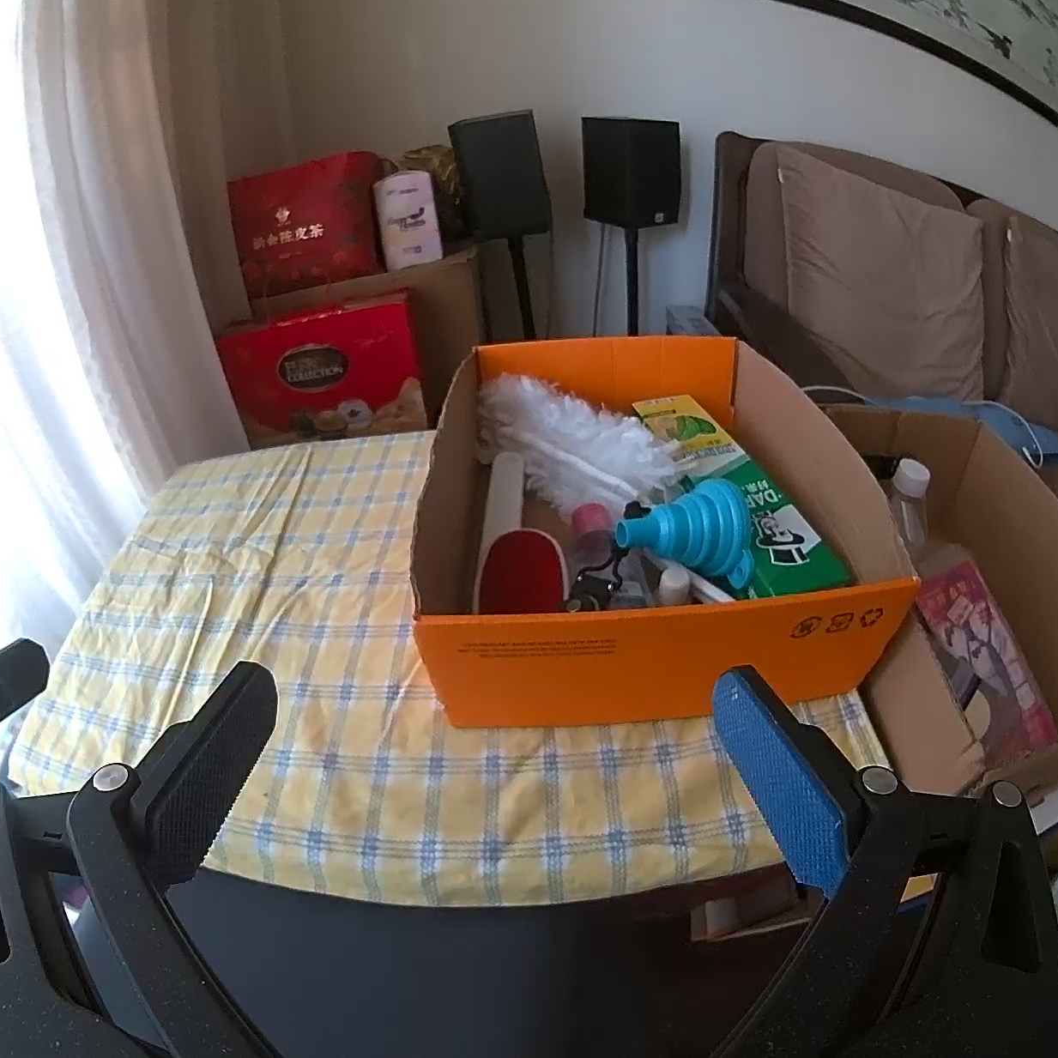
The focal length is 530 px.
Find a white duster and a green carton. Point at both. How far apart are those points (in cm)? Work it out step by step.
White duster: at (569, 432), depth ≈ 37.5 cm
Green carton: at (783, 527), depth ≈ 29.3 cm
Difference in the image plane ≈ 14.2 cm
Depth difference = 37.5 − 29.3 = 8.2 cm
Distance = √(difference in the image plane² + depth difference²) = √(14.2² + 8.2²) = 16.4 cm
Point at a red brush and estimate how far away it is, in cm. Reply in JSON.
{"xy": [517, 570], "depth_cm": 32.0}
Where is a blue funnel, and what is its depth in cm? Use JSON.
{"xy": [689, 535], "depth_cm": 28.7}
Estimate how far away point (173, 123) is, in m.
0.485
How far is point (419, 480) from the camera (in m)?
0.453
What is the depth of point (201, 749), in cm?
6.9
